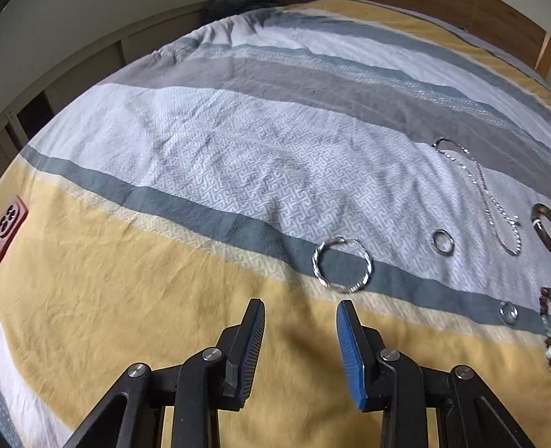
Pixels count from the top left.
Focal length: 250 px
> 7 cm: is point (348, 277) farther than that from the camera?
Yep
> Estimate depth: point (229, 43). (Unit: centimetres)
48.5 cm
> Which lies at the greater depth: point (303, 428) or point (222, 93)?
Point (222, 93)
> I want to know how far point (350, 132) is from the camera. (Unit: centimetres)
25.0 cm
> Need to know the nearer one: point (444, 83) or point (271, 215).
Point (271, 215)
> Give the 3D distance separating point (444, 83) and point (303, 428). (Unit: centimetres)
60.0 cm
> Distance from point (222, 93) to point (229, 43), in centimetres?
32.1 cm
